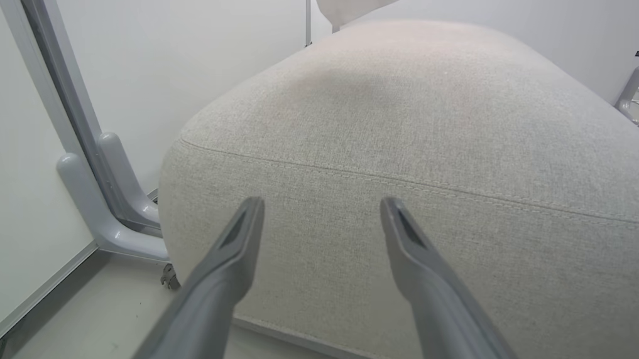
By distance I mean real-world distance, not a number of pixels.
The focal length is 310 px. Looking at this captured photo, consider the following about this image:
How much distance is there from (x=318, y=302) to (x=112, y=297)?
1.441 feet

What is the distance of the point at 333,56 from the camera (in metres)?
0.48

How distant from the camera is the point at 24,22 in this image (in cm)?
39.8

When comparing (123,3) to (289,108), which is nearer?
(289,108)

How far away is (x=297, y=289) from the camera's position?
314mm

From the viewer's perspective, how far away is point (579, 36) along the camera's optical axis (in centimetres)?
107.6

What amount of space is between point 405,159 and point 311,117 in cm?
10.8

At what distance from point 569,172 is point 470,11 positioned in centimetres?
119.8

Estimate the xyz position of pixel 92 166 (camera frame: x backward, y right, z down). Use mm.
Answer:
(-537, -394, -24)

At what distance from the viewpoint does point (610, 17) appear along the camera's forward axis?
1.01 meters

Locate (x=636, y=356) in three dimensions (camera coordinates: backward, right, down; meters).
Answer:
(-0.225, 0.261, 0.146)

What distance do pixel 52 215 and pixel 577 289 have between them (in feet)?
2.18

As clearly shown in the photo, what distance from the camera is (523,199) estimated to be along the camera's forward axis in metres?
0.23

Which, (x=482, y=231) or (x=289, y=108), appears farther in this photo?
(x=289, y=108)

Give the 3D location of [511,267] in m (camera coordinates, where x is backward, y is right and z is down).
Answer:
(-0.230, 0.150, 0.069)

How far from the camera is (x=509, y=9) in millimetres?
1115

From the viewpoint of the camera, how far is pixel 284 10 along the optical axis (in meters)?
1.17

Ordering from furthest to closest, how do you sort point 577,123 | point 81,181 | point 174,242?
point 81,181 → point 174,242 → point 577,123

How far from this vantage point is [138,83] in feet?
1.95

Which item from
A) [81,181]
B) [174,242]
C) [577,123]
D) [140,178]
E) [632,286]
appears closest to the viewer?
[632,286]

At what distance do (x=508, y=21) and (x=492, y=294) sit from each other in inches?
50.40

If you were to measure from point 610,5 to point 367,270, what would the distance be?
1402 mm
